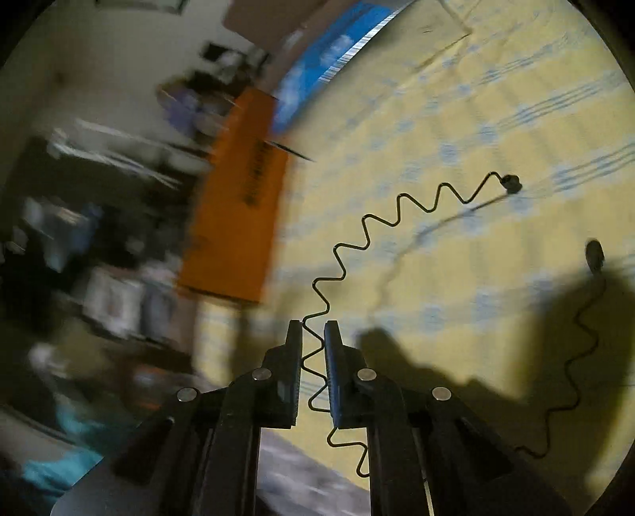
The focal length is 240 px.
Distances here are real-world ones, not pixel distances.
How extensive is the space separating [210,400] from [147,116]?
233.7 centimetres

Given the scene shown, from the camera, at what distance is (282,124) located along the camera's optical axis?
0.236m

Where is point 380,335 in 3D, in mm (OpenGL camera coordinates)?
(42, -44, -140)

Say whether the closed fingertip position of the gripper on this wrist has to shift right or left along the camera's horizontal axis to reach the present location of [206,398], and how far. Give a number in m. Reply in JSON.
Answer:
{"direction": "left", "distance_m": 0.037}

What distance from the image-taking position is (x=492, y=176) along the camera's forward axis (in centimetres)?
9.9

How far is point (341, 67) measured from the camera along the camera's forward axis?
16.0 cm

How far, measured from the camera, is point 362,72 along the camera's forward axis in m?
0.160

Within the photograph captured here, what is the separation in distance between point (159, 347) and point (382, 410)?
1132mm

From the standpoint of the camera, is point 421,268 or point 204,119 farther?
point 204,119

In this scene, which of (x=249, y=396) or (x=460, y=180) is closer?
(x=249, y=396)

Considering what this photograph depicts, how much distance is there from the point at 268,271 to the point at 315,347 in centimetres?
11.3

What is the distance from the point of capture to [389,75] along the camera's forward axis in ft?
0.534

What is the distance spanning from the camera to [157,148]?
58.90 inches

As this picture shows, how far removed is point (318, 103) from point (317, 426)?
281 mm

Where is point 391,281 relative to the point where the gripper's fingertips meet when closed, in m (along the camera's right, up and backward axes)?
(0.048, 0.025, -0.016)

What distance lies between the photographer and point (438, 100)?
13.5 cm

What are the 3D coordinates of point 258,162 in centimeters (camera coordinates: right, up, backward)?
(-6.5, 12.3, -27.6)

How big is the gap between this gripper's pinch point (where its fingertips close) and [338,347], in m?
0.036

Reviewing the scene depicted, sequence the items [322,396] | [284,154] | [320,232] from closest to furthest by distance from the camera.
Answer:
1. [322,396]
2. [320,232]
3. [284,154]

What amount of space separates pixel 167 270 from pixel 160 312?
22.0 cm

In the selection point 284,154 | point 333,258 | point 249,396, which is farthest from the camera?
point 284,154

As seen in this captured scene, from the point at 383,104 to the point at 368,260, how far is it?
151 millimetres

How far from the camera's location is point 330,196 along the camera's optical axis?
22.3cm

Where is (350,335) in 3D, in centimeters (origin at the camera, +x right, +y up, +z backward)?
(2.7, -5.0, -16.1)

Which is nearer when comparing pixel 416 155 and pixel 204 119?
pixel 416 155

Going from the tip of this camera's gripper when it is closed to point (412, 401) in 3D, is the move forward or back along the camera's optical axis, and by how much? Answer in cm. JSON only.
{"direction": "back", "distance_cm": 6.2}

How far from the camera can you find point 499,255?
0.091 meters
